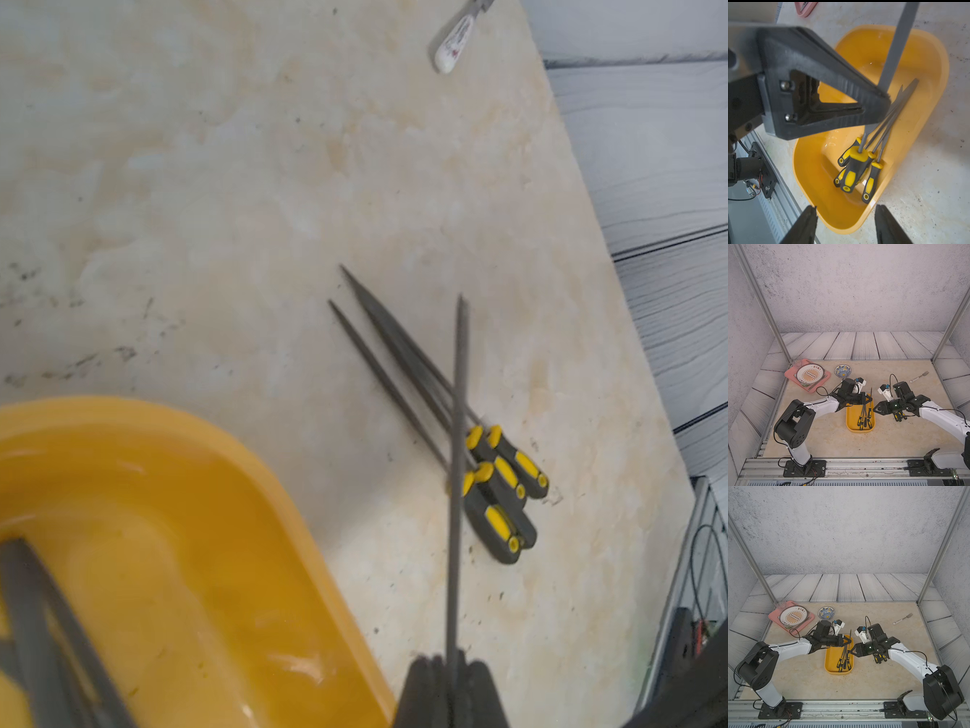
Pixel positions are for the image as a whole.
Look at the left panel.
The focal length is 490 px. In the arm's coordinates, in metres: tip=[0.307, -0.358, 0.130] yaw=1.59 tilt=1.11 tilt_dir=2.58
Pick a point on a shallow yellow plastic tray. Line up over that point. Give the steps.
Shallow yellow plastic tray: at (203, 458)
Where the gripper would land: (196, 636)
Error right in the image ≈ -0.028 m
Error up in the image ≈ 0.043 m
Image right, in the arm's axes = (cos(yaw), sin(yaw)) = (cos(1.59), sin(1.59)) = (-0.019, 1.000)
Image up, in the arm's axes = (-sin(yaw), cos(yaw)) = (-1.000, -0.019)
Move = error right * image right + error up * image up = -0.028 * (-0.019, 1.000) + 0.043 * (-1.000, -0.019) = (-0.042, -0.029) m
New position = tip + move = (0.307, -0.358) + (-0.042, -0.029) = (0.265, -0.387) m
Length of the move = sqrt((-0.042)^2 + (-0.029)^2) = 0.051 m
Lined up before moving (within 0.02 m)? 0.051 >= 0.02, so no
